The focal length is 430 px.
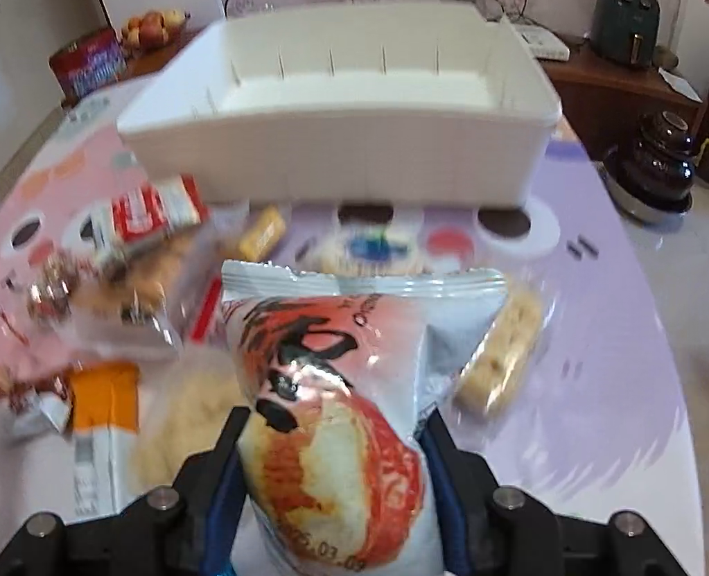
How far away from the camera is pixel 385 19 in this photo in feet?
1.262

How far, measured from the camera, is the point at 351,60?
1.397ft

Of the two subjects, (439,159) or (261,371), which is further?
(439,159)

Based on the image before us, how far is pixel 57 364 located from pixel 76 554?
247mm

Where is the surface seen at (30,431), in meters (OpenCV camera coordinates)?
(-0.211, 0.092, 0.205)

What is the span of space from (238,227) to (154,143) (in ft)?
0.292

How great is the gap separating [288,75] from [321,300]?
42.9 cm

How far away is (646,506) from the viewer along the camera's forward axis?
162 mm

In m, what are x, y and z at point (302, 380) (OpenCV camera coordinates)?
(-0.010, 0.019, 0.084)

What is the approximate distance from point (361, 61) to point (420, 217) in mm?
245

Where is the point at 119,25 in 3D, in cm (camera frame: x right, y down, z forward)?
(-87.3, -101.8, 120.1)

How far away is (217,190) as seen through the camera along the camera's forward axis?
302mm

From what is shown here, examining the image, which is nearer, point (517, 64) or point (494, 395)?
point (494, 395)

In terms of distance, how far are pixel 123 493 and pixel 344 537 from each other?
0.170m

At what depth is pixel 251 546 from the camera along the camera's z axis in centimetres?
17.3

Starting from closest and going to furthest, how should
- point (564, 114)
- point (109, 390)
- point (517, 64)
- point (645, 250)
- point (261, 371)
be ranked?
point (261, 371), point (109, 390), point (517, 64), point (645, 250), point (564, 114)

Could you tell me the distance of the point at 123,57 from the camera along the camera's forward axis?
3.551 ft

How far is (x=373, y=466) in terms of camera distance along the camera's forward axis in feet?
0.246

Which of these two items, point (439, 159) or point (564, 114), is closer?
point (439, 159)

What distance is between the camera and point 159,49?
1.152m

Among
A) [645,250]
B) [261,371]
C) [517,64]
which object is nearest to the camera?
[261,371]

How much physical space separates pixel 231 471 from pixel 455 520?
0.050m

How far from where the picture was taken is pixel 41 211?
0.363 meters
